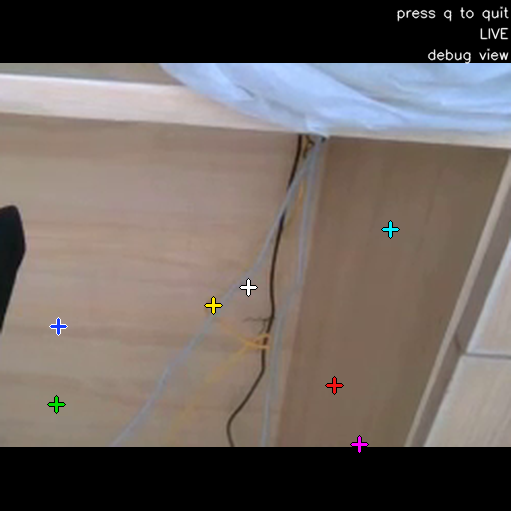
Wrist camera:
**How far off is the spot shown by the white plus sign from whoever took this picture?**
roughly 0.926 m

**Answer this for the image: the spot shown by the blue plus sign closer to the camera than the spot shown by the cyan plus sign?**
no

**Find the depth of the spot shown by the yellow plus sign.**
roughly 0.956 m

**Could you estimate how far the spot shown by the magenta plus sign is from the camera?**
roughly 0.589 m

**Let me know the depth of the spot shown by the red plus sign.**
roughly 0.686 m

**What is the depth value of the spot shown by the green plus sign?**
roughly 1.105 m

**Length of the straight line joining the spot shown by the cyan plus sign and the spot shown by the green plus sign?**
roughly 0.779 m

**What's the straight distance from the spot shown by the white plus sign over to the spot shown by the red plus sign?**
roughly 0.273 m

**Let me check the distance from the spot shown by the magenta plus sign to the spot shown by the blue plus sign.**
roughly 0.566 m

